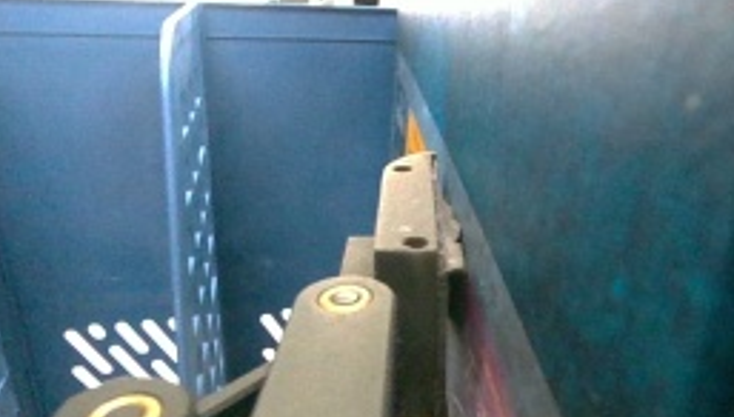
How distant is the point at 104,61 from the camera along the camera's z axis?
0.24 m

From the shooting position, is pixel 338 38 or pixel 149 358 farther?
pixel 149 358

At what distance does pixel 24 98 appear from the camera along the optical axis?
0.802ft

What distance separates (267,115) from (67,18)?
7.7 centimetres

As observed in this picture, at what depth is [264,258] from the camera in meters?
0.28

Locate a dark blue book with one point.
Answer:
(695, 229)

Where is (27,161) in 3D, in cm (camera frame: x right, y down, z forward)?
(-12.8, -1.8, 25.2)

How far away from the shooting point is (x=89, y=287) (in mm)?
276

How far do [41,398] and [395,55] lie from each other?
21.5cm

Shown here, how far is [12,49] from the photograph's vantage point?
0.24 metres

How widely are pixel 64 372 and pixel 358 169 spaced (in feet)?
0.52

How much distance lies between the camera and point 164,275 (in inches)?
11.00

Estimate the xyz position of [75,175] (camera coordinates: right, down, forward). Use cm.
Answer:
(-11.2, -1.3, 25.7)

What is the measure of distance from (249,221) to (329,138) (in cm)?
5.0

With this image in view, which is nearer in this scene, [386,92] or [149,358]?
[386,92]

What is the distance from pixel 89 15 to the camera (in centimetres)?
23.8

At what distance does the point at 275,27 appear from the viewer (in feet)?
0.81
